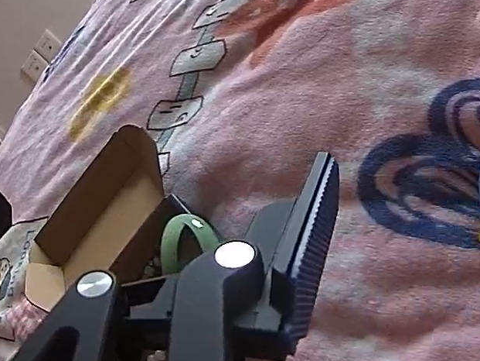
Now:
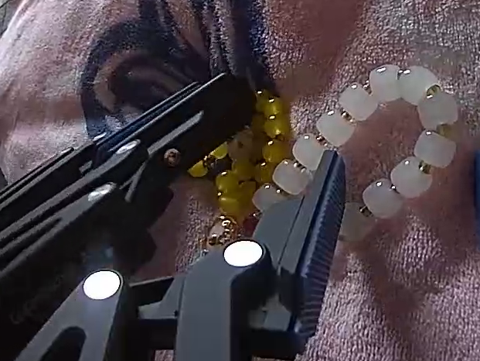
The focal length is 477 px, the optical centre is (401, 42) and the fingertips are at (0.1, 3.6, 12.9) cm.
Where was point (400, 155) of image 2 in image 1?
out of view
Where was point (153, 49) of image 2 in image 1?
[445, 156]
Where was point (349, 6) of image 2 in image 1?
out of view
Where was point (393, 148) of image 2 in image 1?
out of view
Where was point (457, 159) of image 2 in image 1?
out of view
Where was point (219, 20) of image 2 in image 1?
out of view
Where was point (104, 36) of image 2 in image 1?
[389, 141]
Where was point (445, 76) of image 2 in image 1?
out of view
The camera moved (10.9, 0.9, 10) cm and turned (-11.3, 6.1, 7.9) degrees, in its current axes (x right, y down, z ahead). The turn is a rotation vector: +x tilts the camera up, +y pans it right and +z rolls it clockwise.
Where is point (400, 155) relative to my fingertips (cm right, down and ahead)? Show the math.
In image 1: out of view, so can't triangulate
Depth by eye: about 12.0 cm
Right of the camera = (x - centre x) * depth / focal length = (400 - 401) * 12.0 / 477 = 0.0 cm
Down from the camera = (y - centre y) * depth / focal length = (155 - 42) * 12.0 / 477 = 2.8 cm
From the fingertips = (right, down, depth) - fingertips = (0.0, 2.8, 12.0) - (0.1, 3.6, 12.9) = (-0.1, -0.8, -0.9) cm
Is that point where the fingertips would close? yes
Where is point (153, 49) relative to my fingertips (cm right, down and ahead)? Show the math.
In image 1: (445, 156)
Lens distortion: too large to triangulate
Depth by eye: about 17.6 cm
Right of the camera: about -10.2 cm
Down from the camera: about 0.3 cm
From the fingertips = (right, down, depth) - fingertips = (-10.2, 0.3, 17.6) - (0.1, 3.6, 12.9) = (-10.3, -3.3, 4.7) cm
Is that point where the fingertips would close? no
